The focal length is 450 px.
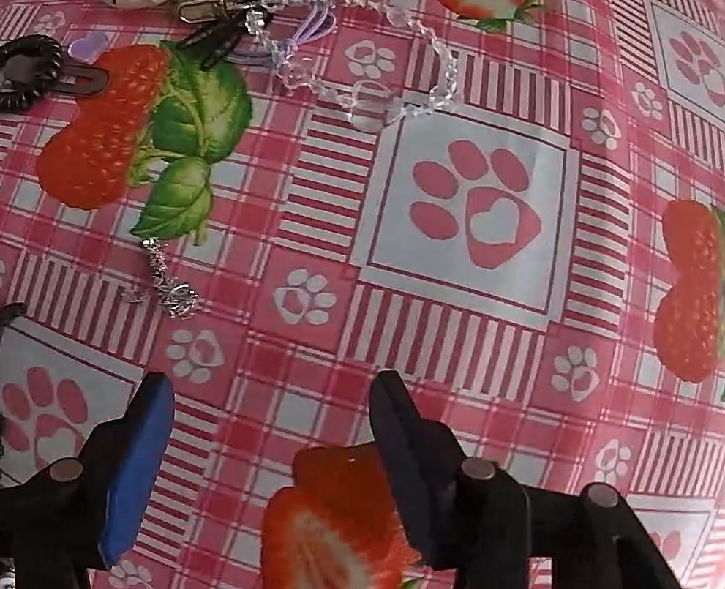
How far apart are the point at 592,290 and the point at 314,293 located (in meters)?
0.100

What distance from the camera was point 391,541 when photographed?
0.136 meters

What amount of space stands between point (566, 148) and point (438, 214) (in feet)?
0.203

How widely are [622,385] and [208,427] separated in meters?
0.149

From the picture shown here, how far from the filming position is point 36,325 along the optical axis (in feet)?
0.446

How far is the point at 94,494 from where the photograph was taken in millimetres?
63

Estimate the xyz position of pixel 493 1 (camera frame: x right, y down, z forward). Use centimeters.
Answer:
(6.5, -12.5, 16.2)

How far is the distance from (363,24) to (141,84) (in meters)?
0.093

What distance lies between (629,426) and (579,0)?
18.8 cm

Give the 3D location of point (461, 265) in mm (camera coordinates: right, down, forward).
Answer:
(33, -9, 148)

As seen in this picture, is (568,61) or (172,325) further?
(568,61)

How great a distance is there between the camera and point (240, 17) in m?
0.148

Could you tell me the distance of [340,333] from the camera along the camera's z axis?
14.4 cm

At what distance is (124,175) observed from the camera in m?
0.144

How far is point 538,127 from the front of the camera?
0.510 ft

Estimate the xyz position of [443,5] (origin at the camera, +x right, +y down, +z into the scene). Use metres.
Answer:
(0.040, -0.119, 0.160)

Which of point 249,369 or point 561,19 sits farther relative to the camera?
point 561,19

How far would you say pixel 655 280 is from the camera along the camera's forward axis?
15.2cm

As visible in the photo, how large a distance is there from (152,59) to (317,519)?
18.6 centimetres

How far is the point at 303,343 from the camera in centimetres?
14.3

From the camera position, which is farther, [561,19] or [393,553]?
[561,19]
